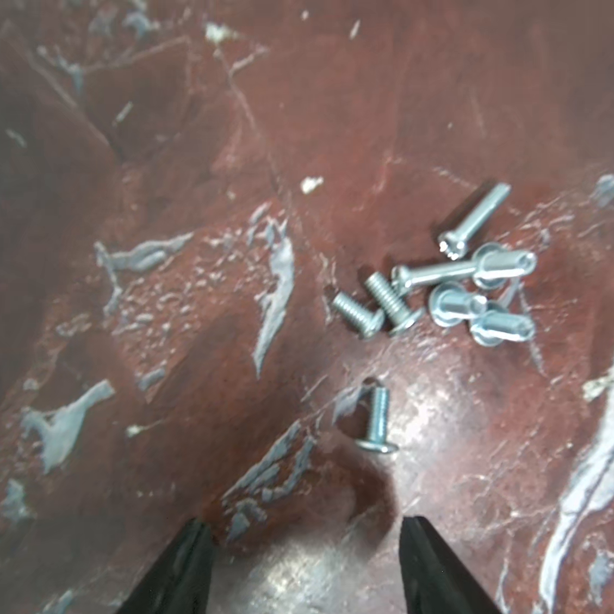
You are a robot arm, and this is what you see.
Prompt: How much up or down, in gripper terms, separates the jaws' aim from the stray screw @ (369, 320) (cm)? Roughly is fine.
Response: 5 cm up

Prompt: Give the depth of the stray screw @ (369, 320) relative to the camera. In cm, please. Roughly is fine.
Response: 9 cm

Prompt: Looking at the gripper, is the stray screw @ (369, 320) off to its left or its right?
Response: Right

